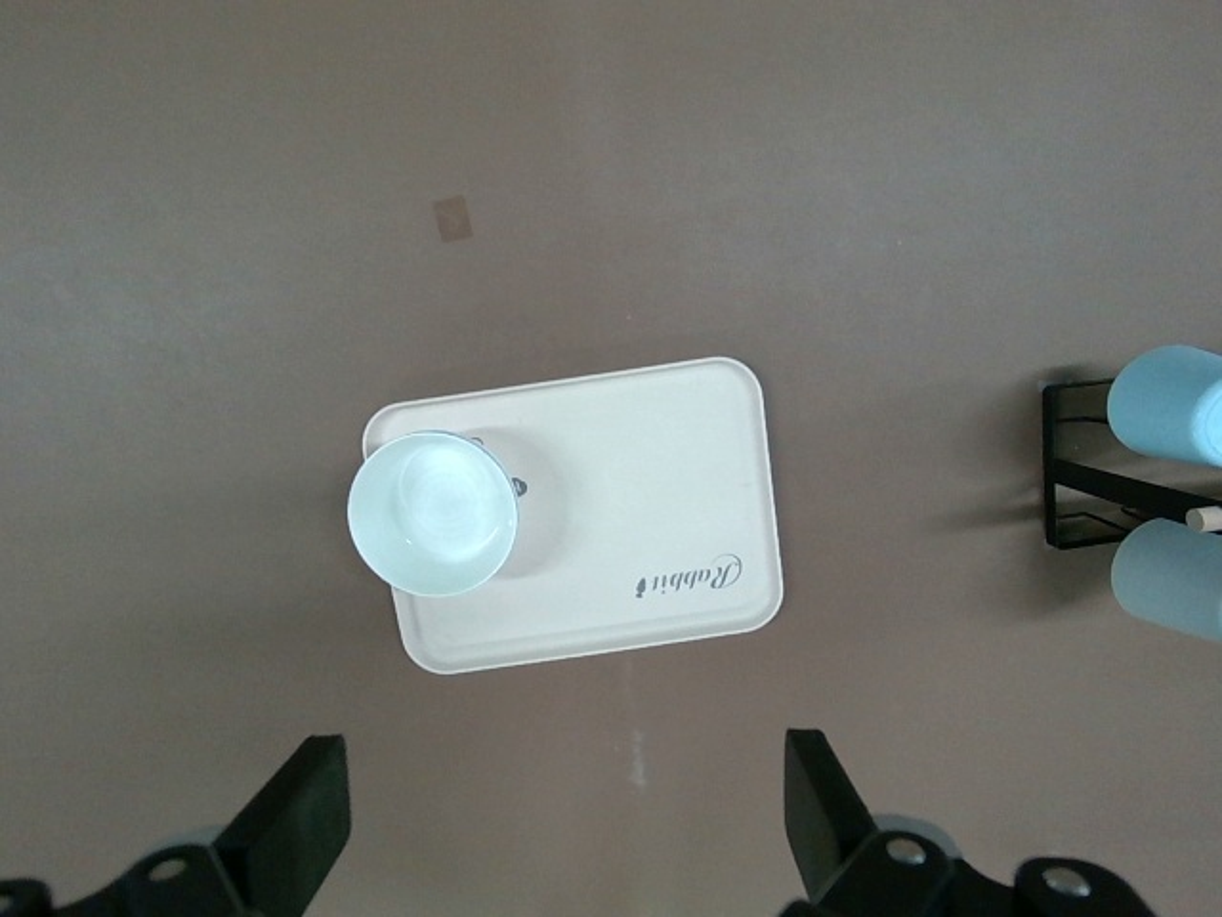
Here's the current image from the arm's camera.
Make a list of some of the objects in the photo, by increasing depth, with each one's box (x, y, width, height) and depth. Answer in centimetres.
1. light blue cup: [1107, 346, 115, 120]; 44.9 cm
2. light blue cup: [1111, 520, 111, 120]; 47.8 cm
3. light blue cup: [348, 432, 169, 164]; 56.3 cm
4. white rectangular tray: [363, 357, 420, 317]; 58.3 cm

